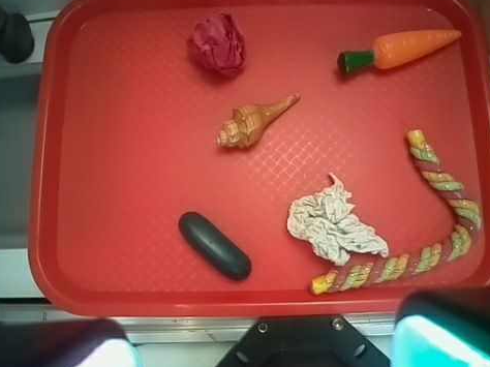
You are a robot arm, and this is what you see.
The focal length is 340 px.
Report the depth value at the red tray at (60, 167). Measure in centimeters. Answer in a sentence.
The camera is separated from the red tray at (60, 167) by 29.1 cm.
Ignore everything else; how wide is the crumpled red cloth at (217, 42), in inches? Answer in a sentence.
The real width of the crumpled red cloth at (217, 42) is roughly 1.8 in.
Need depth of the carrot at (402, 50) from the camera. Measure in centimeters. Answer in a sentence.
Relative to the camera, the carrot at (402, 50) sits at a depth of 29.3 cm.
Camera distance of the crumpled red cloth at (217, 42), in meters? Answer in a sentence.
From where the picture was taken, the crumpled red cloth at (217, 42) is about 0.272 m away.
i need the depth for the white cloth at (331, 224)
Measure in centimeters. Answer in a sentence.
The z-distance from the camera to the white cloth at (331, 224) is 26.4 cm.
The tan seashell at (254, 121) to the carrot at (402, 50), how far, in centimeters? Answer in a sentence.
The 3D distance between the tan seashell at (254, 121) and the carrot at (402, 50) comes to 14.7 cm.
